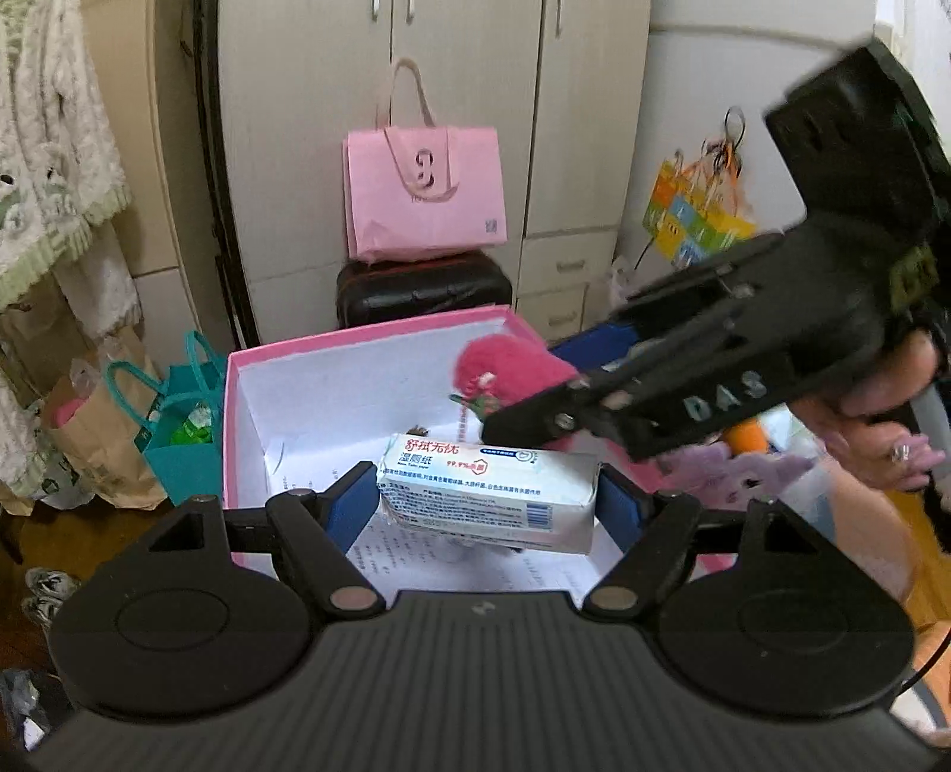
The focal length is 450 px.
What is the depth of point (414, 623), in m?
0.053
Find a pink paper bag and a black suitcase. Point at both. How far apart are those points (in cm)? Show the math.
Pink paper bag: at (421, 191), depth ≈ 82.9 cm
Black suitcase: at (384, 290), depth ≈ 84.5 cm
Offset in the image plane ≈ 21.1 cm
Depth offset = 84.5 - 82.9 = 1.6 cm
Distance = √(offset in the image plane² + depth offset²) = √(21.1² + 1.6²) = 21.2 cm
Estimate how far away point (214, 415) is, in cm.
75.1
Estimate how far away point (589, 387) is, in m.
0.134
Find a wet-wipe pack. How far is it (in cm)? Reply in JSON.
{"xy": [510, 497], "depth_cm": 13.6}
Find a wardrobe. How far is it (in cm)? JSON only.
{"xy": [553, 73], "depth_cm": 88.9}
